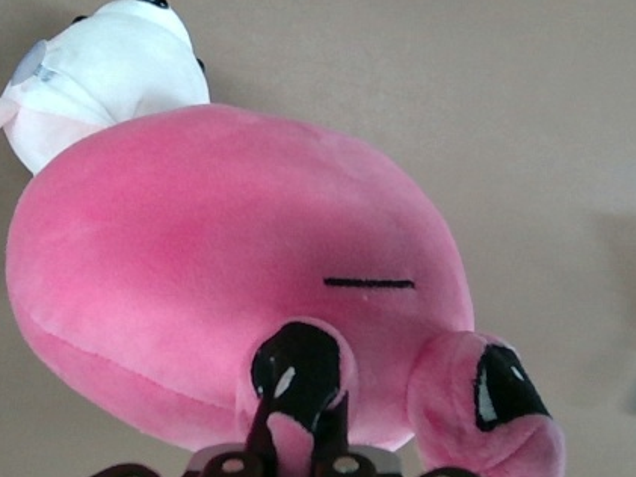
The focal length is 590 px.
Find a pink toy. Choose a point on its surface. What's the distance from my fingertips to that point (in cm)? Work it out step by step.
Where the fingertips would meet: pixel (303, 443), depth ≈ 16.4 cm
Pink toy: pixel (189, 231), depth ≈ 19.1 cm
Ahead = object depth - fingertip depth = 19.1 - 16.4 = 2.7 cm
Right of the fingertips ≈ -3.9 cm
Down from the fingertips ≈ -5.9 cm
Distance = √(ahead² + right² + down²) = √(2.7² + (-3.9)² + (-5.9)²) = 7.6 cm
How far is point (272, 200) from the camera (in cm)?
19.9
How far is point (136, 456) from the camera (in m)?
0.51
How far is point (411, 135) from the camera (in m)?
0.54
